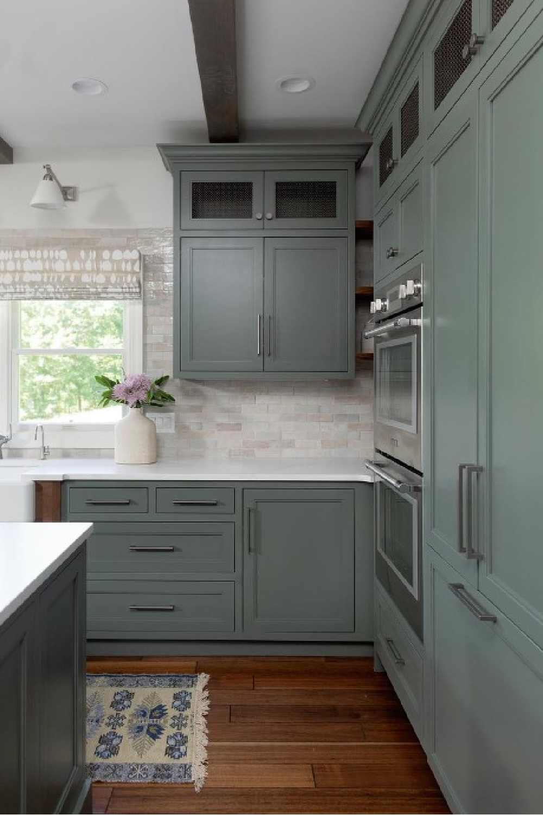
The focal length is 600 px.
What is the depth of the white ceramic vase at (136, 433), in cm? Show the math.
Edges: (135, 407), (135, 465)
Actual size ≈ 32.4 cm
Size in the image = 465 − 407 = 58 px
Distance from the camera = focal length × actual size / size in the image = 600 × 32.4 / 58 = 335.2 cm
